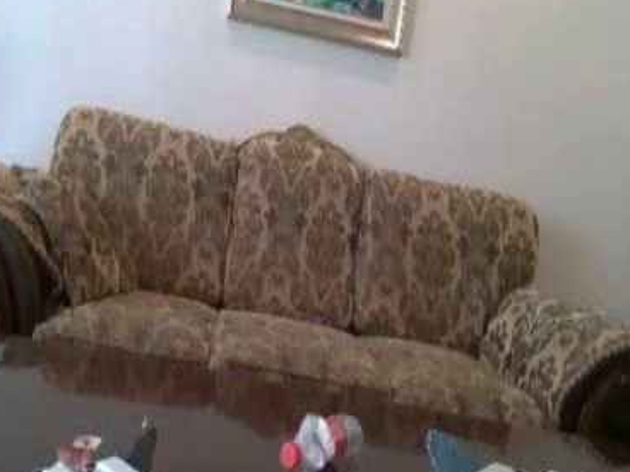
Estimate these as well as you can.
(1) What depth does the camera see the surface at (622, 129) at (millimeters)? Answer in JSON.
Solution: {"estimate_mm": 2820}
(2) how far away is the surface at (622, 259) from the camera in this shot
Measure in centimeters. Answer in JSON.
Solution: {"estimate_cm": 284.6}
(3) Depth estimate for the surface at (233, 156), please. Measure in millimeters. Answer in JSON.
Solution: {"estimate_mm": 2351}
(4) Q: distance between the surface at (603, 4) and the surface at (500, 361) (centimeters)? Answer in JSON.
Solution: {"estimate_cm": 145.5}
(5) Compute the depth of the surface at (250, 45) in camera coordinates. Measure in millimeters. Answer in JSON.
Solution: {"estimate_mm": 2587}
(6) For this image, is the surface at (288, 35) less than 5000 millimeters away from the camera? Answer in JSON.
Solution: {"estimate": true}
